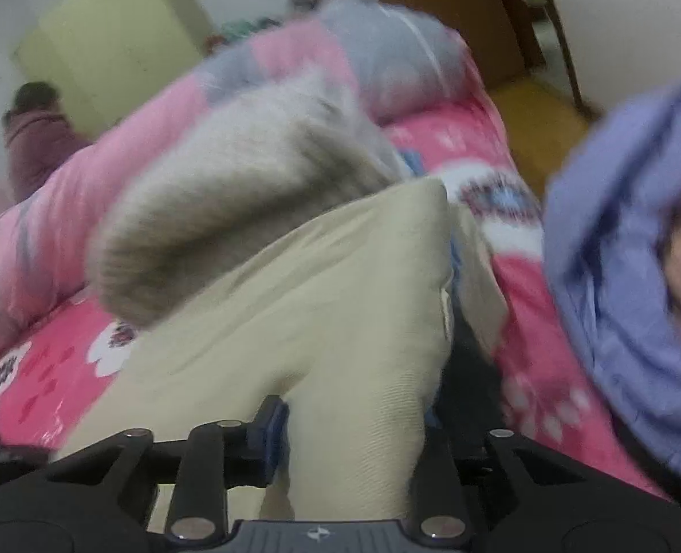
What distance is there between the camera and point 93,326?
76.8cm

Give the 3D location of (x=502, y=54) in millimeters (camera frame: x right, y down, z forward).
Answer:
(876, -1203, 1971)

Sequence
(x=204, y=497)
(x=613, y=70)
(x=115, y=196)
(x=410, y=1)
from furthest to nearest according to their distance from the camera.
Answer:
(x=410, y=1), (x=613, y=70), (x=115, y=196), (x=204, y=497)

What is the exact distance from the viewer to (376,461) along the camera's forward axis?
81mm

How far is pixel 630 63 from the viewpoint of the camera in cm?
94.4

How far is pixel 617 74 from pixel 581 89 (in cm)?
36.7

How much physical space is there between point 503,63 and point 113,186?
2056 mm

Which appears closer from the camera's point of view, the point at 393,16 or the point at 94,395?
the point at 94,395

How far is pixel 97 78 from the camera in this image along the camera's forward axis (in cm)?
190.6

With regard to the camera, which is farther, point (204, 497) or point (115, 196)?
point (115, 196)

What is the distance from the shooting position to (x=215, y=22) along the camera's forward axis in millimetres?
2057

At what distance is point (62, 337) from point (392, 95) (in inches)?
34.34

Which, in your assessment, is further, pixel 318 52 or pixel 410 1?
pixel 410 1

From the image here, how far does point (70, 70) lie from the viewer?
185.8cm

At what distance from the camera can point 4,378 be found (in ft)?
2.72

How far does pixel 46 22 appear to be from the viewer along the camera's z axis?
1649 millimetres

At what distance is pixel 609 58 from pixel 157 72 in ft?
6.69

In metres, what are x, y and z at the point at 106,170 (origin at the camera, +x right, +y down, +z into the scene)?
(-0.476, -0.225, 0.773)

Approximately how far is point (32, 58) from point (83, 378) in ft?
7.64

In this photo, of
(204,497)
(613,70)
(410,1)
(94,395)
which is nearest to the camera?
(204,497)

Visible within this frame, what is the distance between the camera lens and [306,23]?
2.996 ft

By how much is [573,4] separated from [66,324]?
1821 millimetres

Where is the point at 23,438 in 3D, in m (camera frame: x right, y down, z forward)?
(-0.559, 0.278, 0.564)
